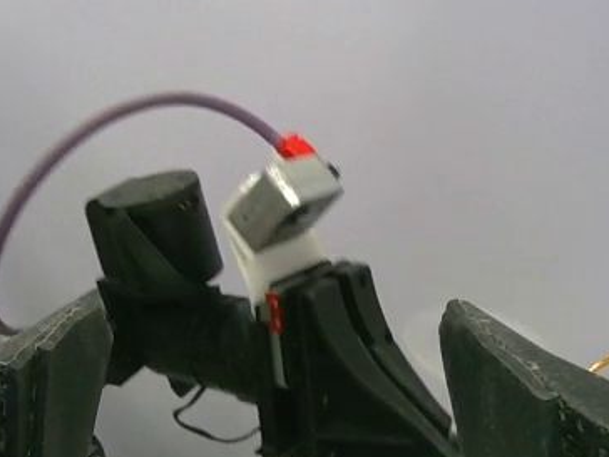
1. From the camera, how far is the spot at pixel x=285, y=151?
32.8 centimetres
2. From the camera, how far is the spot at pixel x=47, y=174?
68.8 centimetres
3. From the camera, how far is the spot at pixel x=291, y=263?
32.3 centimetres
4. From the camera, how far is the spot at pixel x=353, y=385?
30.7 centimetres
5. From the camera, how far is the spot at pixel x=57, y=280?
72.3 centimetres
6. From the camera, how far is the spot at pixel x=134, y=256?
35.2 centimetres
